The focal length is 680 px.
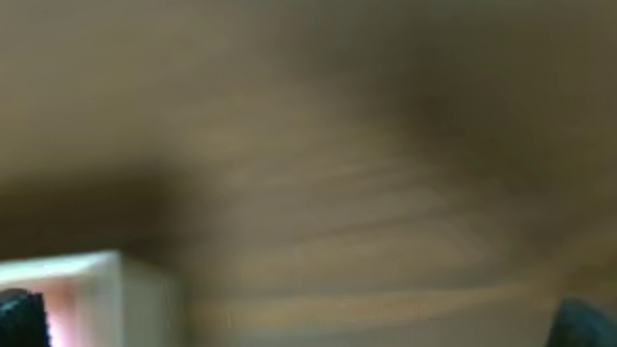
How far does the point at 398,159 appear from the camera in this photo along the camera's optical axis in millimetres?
352

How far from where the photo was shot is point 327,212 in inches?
13.70

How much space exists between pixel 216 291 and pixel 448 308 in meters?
0.11

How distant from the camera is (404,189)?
0.35m

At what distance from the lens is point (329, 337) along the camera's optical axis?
1.093ft

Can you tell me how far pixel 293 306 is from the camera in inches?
13.29

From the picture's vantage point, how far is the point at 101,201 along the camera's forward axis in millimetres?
357

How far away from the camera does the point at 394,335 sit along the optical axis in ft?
1.09

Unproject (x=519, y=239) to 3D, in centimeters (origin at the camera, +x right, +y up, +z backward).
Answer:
(10.2, -3.1, -33.8)

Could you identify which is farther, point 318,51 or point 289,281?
point 318,51

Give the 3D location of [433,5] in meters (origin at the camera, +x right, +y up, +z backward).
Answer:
(0.070, 0.094, -0.372)

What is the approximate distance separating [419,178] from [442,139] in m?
0.02

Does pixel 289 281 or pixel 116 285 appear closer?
pixel 116 285

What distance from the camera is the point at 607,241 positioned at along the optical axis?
1.099 ft

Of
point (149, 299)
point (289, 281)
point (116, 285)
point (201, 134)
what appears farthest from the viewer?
point (201, 134)

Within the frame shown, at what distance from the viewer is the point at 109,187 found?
35.9cm

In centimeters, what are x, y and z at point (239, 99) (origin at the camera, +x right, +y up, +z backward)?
(-3.8, 4.1, -36.7)

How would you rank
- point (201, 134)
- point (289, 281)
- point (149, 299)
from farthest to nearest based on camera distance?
point (201, 134)
point (289, 281)
point (149, 299)

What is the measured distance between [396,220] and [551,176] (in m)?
0.08

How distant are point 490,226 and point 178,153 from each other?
164 millimetres

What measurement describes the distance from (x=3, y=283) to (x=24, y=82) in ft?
0.53

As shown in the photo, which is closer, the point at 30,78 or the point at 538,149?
the point at 538,149

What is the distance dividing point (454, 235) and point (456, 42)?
4.11 inches
